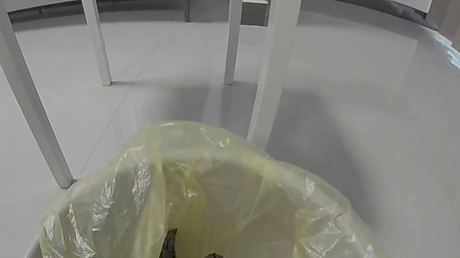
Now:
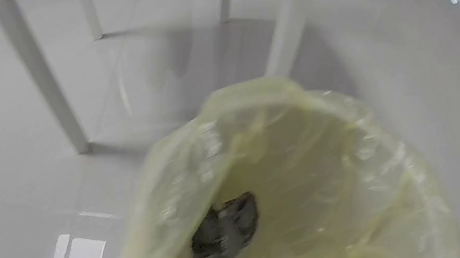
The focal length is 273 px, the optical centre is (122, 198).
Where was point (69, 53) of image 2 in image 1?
[78, 94]
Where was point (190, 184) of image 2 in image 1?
[106, 220]
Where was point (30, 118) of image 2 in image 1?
[26, 148]
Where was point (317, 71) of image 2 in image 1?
[312, 139]
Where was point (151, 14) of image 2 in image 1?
[161, 69]
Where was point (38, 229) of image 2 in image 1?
[5, 252]
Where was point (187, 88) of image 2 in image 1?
hidden
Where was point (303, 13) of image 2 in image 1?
[281, 71]
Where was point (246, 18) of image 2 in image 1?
[251, 82]
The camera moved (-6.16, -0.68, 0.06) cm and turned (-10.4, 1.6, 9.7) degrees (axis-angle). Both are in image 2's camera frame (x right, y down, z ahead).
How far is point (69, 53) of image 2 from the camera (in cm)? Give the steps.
In image 1: (78, 94)
Lens distortion: too large to triangulate
Estimated depth: about 66.5 cm
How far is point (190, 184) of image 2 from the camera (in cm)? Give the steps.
In image 1: (106, 220)
Lens distortion: small
Corrected for the turn = (106, 220) rotated by (10.4, -1.6, -9.7) degrees = (98, 174)
Shift in x = 98 - 190 = -92 px
Pixels from centre = 98 - 122 = -24 px
Depth = (focal length * move right - pixels from centre * move ahead) / shift = (273 * (-6.16) - (-24) * 0.06) / (-92) = (-1681.68 - (-1.44)) / (-92) = -1680.24 / (-92) = 18.3 cm
